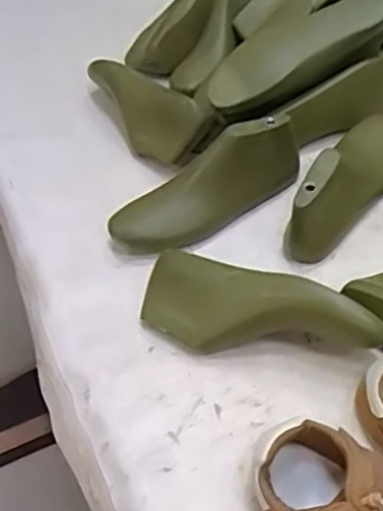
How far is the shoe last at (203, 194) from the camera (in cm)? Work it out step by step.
Opposite edges: (117, 245), (293, 134)
Physical size ≈ 25.9 cm
Size in pixels = √((293 − 117)² + (245 − 134)²) = 208 px
Focal length ≈ 600 px
Depth = focal length × physical size / size in pixels = 600 × 25.9 / 208 = 74.7 cm
